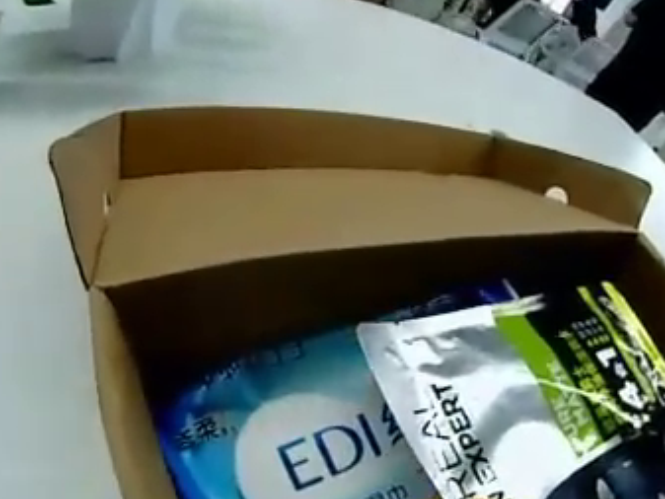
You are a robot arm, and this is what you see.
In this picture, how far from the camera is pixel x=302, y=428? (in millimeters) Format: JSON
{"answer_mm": 143}
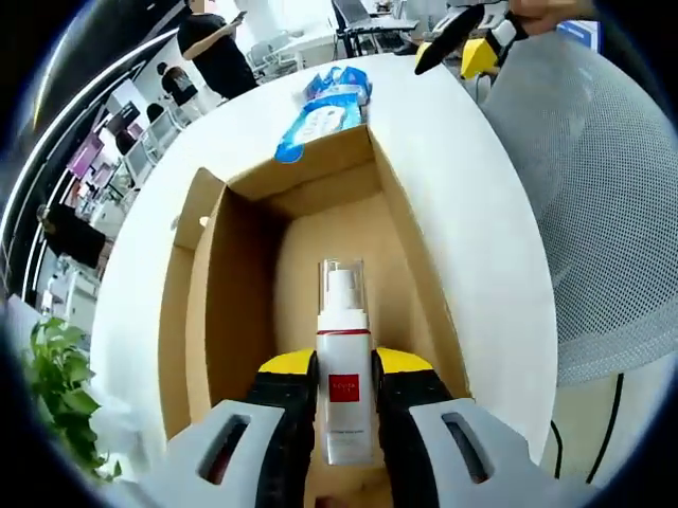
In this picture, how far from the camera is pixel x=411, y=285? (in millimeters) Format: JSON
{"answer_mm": 197}
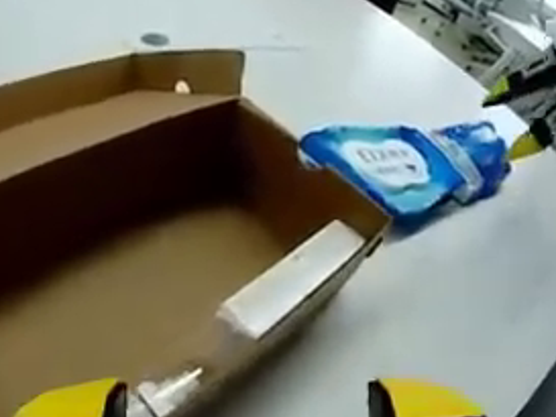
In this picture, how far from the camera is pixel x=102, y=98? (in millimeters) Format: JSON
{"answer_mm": 392}
